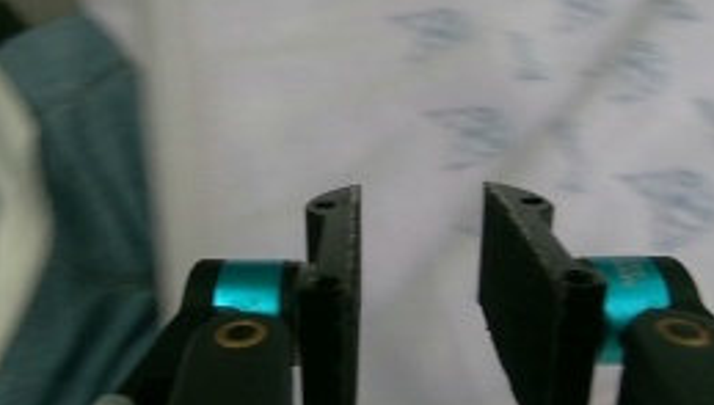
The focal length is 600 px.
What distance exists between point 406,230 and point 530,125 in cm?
6.1

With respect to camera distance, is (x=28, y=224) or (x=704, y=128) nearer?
(x=704, y=128)

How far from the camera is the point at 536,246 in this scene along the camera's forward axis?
3.27 inches

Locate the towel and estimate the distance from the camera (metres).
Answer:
(605,64), 0.224 metres

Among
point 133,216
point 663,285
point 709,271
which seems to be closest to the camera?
point 663,285

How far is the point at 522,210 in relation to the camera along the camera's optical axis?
95mm

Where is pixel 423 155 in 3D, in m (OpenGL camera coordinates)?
(0.023, 0.016, -0.212)

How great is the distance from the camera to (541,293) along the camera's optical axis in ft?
0.26

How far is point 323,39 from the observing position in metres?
0.25

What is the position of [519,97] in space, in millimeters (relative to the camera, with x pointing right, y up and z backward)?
(60, 39, -221)

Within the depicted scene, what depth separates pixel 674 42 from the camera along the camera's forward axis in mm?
227

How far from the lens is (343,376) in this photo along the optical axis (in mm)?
78

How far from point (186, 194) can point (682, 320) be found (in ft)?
0.58

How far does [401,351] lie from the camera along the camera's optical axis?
175mm

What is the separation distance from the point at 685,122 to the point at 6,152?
0.32 meters

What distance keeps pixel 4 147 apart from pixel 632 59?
313 millimetres

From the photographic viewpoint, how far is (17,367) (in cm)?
26.9

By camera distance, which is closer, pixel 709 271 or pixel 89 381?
pixel 709 271
